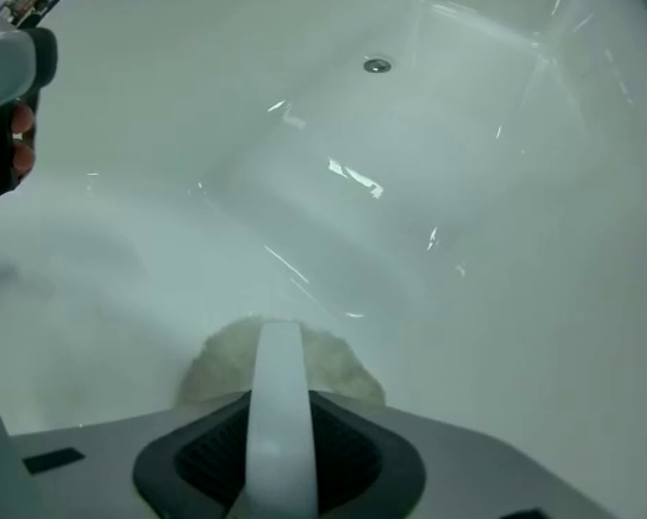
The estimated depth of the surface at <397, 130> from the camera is 38 cm.
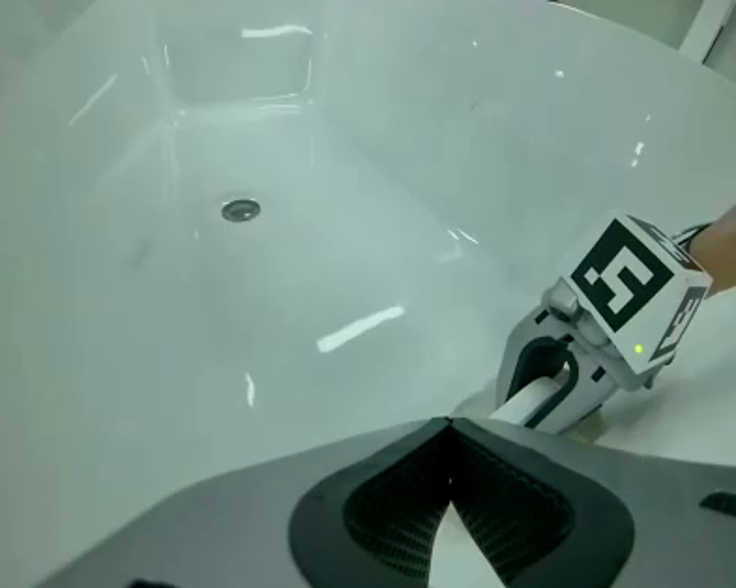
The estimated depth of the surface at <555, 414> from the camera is 18 cm.
